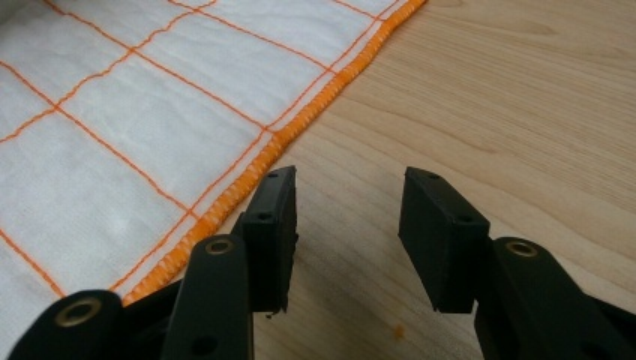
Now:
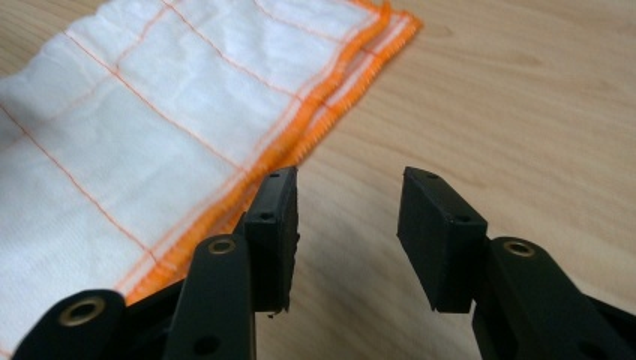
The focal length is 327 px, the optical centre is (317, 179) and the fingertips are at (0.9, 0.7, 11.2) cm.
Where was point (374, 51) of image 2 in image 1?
[382, 18]
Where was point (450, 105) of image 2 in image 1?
[460, 73]
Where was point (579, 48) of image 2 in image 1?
[596, 17]
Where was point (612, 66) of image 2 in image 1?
[630, 35]
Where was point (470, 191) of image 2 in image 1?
[479, 155]
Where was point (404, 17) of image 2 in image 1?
out of view
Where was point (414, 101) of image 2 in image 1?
[423, 68]
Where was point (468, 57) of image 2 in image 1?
[479, 27]
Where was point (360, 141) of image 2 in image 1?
[367, 107]
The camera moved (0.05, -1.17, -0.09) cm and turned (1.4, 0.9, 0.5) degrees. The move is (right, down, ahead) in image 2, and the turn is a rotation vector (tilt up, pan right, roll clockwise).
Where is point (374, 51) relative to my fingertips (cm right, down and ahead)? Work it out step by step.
Match in image 1: (382, 18)
Lens distortion: small, but the point shifts too little to triangulate reliably
Depth ~ 17.4 cm
Right of the camera = (x - centre x) * depth / focal length = (374 - 317) * 17.4 / 327 = 3.0 cm
Down from the camera = (y - centre y) * depth / focal length = (51 - 179) * 17.4 / 327 = -6.8 cm
From the fingertips = (right, down, depth) - fingertips = (3.0, -6.8, 17.4) - (0.9, 0.7, 11.2) = (2.1, -7.5, 6.2) cm
Would closing now pinch that exact spot? no
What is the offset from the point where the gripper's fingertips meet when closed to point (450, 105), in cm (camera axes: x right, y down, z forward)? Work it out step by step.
Match in image 1: (460, 73)
Lens distortion: small
Without the rotation = (460, 73) rotated by (-1.4, -0.9, -0.5) degrees = (452, 81)
Parallax in y = 81 - 105 = -24 px
Pixels from centre = 81 - 179 = -98 px
Depth = (focal length * move down - pixels from centre * move ahead) / parallax = (327 * (-1.17) - (-98) * (-0.09)) / (-24) = (-382.59 - 8.82) / (-24) = -391.41 / (-24) = 16.3 cm
Right of the camera = (x - centre x) * depth / focal length = (450 - 317) * 16.3 / 327 = 6.6 cm
Down from the camera = (y - centre y) * depth / focal length = (105 - 179) * 16.3 / 327 = -3.7 cm
From the fingertips = (right, down, depth) - fingertips = (6.6, -3.7, 16.3) - (0.9, 0.7, 11.2) = (5.7, -4.4, 5.1) cm
Would closing now pinch that exact spot? no
